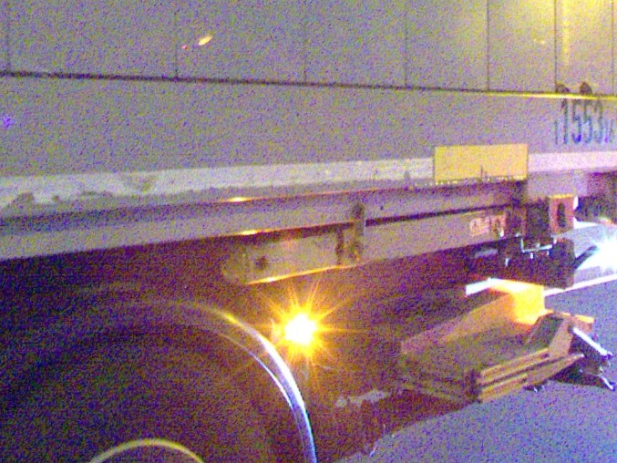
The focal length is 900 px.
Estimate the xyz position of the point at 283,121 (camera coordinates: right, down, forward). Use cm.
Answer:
(-6, -24, 207)

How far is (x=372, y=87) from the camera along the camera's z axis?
2.40 m

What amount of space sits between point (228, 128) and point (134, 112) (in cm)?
22

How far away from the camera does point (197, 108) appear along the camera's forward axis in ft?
6.50

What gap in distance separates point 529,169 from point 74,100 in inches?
68.6

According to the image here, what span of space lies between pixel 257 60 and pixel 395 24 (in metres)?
0.73

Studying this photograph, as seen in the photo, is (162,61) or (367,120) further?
(367,120)

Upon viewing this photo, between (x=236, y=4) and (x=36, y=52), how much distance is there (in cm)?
53

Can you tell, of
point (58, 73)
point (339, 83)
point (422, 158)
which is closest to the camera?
point (58, 73)

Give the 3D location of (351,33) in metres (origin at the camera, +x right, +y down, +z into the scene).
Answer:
(0.11, -0.50, 2.36)

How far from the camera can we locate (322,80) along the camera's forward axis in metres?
2.26

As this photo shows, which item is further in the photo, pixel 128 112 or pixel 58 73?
pixel 128 112

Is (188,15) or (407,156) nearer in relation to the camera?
(188,15)

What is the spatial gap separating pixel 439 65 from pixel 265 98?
0.81 meters

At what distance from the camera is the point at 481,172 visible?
2.80 metres

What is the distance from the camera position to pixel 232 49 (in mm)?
1919

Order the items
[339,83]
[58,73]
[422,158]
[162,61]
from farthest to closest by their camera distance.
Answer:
[422,158]
[339,83]
[162,61]
[58,73]

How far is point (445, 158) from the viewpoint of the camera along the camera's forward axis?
2585 mm

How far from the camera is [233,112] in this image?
2.08 metres

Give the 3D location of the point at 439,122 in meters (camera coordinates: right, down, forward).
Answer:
(0.37, -0.30, 2.63)

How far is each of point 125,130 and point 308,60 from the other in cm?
54

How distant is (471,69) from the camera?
273 cm

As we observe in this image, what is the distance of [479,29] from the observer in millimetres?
2742
